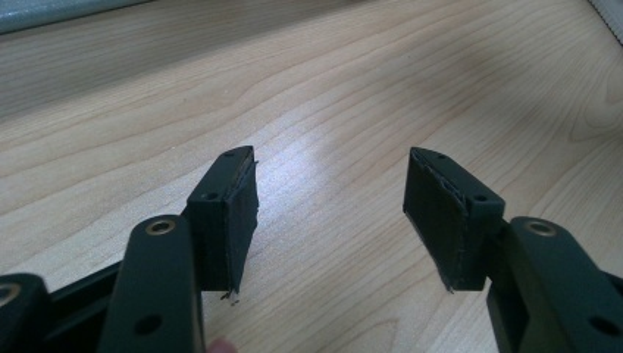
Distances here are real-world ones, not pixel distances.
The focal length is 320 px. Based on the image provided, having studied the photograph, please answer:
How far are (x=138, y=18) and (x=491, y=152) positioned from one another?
0.208 metres

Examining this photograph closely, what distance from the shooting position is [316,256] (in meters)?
0.134

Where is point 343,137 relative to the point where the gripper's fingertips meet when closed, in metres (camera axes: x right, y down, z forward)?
(0.011, -0.015, 0.056)

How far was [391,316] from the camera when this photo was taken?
131 mm

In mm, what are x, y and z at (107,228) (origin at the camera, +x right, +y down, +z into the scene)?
(-76, 19, 118)

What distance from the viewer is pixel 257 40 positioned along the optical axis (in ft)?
0.582

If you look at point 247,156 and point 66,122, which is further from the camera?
point 66,122

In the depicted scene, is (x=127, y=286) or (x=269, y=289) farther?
(x=269, y=289)

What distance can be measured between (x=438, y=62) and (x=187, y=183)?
17.5 cm

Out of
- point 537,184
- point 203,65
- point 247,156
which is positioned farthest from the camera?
point 537,184

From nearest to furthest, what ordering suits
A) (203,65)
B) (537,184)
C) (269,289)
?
1. (269,289)
2. (203,65)
3. (537,184)

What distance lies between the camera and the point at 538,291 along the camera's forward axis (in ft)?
0.192

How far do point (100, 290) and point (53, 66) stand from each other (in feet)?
0.408

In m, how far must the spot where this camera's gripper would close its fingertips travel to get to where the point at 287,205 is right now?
0.040

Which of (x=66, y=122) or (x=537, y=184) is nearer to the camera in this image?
(x=66, y=122)

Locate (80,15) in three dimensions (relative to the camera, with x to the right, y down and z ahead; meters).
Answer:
(-0.113, -0.078, 0.154)

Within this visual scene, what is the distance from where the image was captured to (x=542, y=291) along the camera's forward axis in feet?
0.188

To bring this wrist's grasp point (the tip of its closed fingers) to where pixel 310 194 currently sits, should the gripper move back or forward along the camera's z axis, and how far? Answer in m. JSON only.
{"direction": "forward", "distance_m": 0.038}

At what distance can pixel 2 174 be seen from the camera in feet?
0.384

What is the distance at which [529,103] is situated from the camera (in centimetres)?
21.7

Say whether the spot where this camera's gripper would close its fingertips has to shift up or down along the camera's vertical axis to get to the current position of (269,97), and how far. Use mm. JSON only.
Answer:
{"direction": "up", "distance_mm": 36}

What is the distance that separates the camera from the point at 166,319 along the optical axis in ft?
0.164

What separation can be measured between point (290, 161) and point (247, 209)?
5.8cm

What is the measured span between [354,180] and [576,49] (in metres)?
0.255

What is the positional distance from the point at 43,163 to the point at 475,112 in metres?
0.222

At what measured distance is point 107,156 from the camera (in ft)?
0.425

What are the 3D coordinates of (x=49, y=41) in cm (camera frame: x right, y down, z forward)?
(-11.9, -6.1, 14.4)
